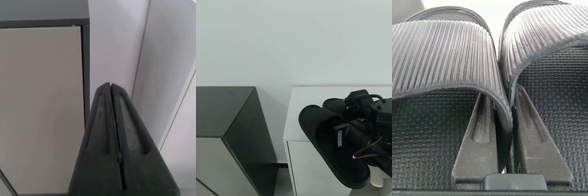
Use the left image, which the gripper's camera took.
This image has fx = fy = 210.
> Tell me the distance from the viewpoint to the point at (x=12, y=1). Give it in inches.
15.3 inches
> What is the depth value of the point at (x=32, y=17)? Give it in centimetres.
35.0 centimetres
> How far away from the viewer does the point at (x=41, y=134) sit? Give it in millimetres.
517 millimetres
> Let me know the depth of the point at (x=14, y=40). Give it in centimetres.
34.5 centimetres
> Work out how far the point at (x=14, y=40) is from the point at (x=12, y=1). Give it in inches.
3.9 inches
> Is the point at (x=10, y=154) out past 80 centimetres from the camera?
no
